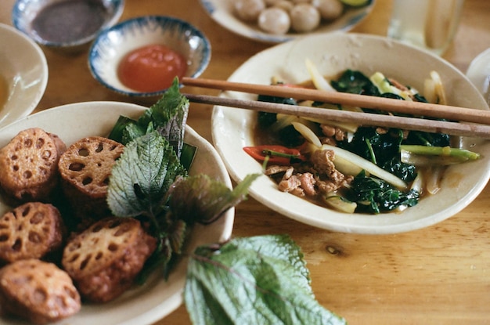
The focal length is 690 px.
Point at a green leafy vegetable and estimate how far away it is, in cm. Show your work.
Position in the image: (205, 197)
Edge pixels: (169, 204), (259, 175)
Span in the image = √((259 − 169)² + (204 − 175)²) = 95 px
Real span ≈ 5.4 cm
Distance from the camera = focal length × real span ÷ span in the image = 690 × 5.4 ÷ 95 = 39.2 cm
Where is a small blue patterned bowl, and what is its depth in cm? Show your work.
Position in the image: (142, 37)
Edge pixels: (88, 59), (206, 37)
Span in the image = √((206 − 88)² + (59 − 37)²) = 120 px
Real span ≈ 10.0 cm
Distance from the camera = focal length × real span ÷ span in the image = 690 × 10.0 ÷ 120 = 57.5 cm
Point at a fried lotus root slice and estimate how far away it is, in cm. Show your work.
Position in the image: (107, 257)
Edge pixels: (75, 283), (142, 228)
Span in the image = √((142 − 75)² + (283 − 228)²) = 87 px
Real span ≈ 4.9 cm
Distance from the camera = focal length × real span ÷ span in the image = 690 × 4.9 ÷ 87 = 38.9 cm
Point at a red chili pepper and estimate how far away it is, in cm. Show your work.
Position in the image: (275, 154)
Edge pixels: (243, 149), (305, 157)
Span in the image = √((305 − 243)² + (157 − 149)²) = 63 px
Real span ≈ 4.4 cm
Distance from the camera = focal length × real span ÷ span in the image = 690 × 4.4 ÷ 63 = 48.2 cm
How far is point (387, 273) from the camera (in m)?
0.439
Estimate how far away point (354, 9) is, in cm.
60.3
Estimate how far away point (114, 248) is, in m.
0.382
